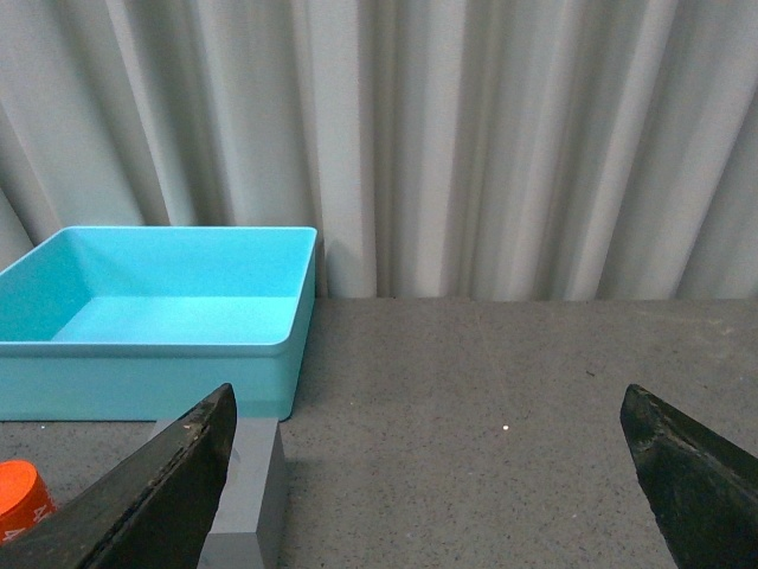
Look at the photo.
### You're trying to reach the orange cylinder at pixel (21, 499). Move left or right?
left

### If the hand keeps moving straight where it points, how far until the fingertips are level with the orange cylinder at pixel (21, 499)?
10.6 centimetres

### Find how much the orange cylinder at pixel (21, 499) is above or below the end effector axis, per the wrist camera.
18.4 centimetres down

